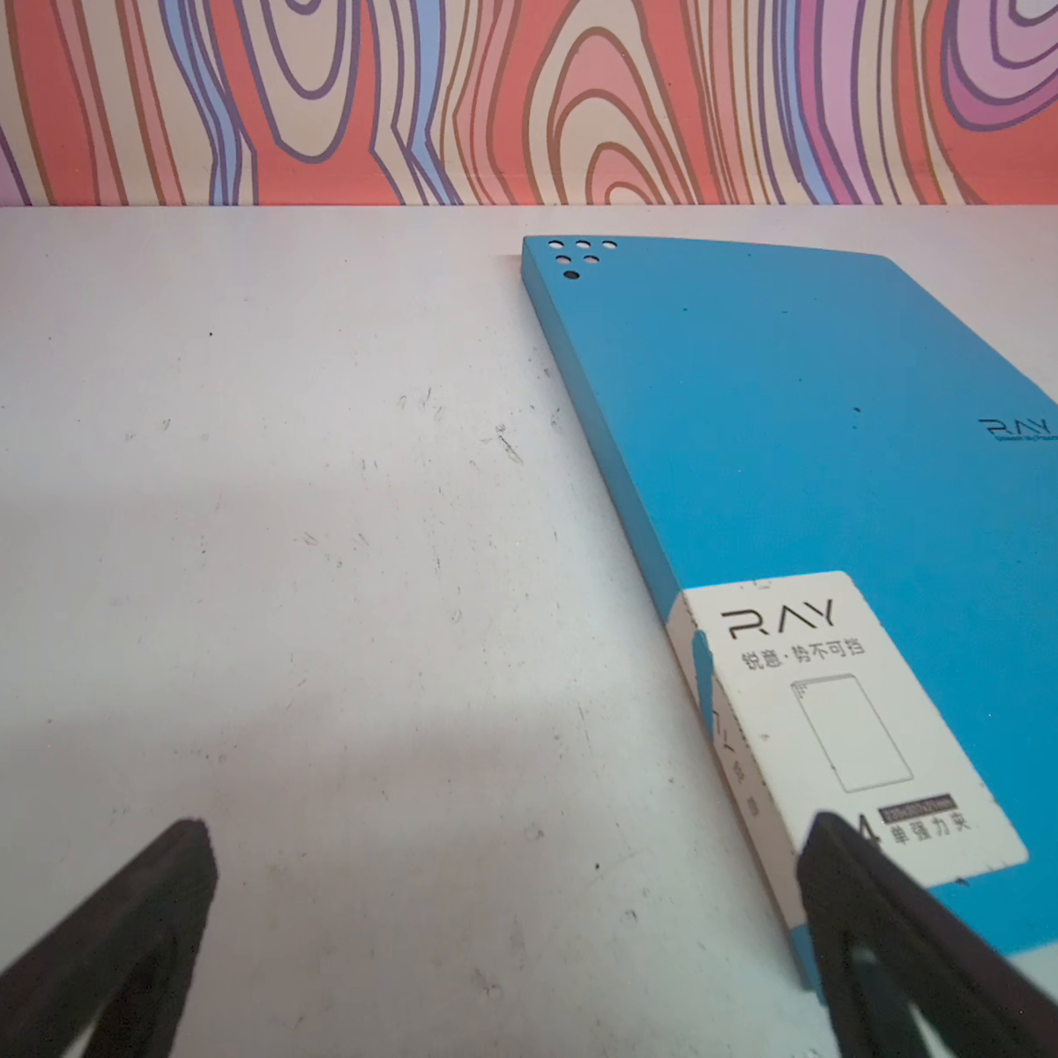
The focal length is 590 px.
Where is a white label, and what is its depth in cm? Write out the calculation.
Pixel: (835, 736)
Edges: (727, 779), (927, 696)
Span in pixels = √((927 − 727)² + (779 − 696)²) = 217 px
Real span ≈ 6.2 cm
Depth = focal length × real span ÷ span in pixels = 590 × 6.2 ÷ 217 = 16.9 cm
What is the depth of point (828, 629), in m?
0.175
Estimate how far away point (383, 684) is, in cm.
17.8
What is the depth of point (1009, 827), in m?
0.144
